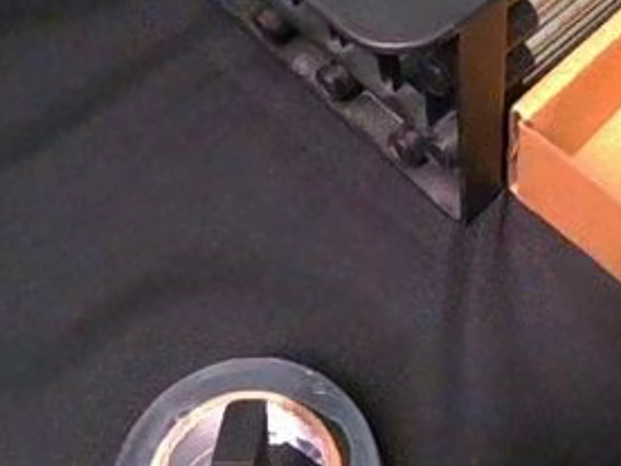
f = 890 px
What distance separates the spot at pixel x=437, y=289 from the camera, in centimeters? 23.1 cm.
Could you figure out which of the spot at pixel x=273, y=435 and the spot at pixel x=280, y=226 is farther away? The spot at pixel x=280, y=226.
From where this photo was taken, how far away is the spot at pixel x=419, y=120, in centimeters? 23.4 cm.
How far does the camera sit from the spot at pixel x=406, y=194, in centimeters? 24.7 cm.
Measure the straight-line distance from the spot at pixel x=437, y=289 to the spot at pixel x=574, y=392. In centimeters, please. 4.4 cm.
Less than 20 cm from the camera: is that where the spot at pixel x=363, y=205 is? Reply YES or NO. NO.
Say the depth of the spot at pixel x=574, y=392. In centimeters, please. 21.2 cm.
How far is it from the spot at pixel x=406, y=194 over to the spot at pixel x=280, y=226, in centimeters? 3.6 cm.
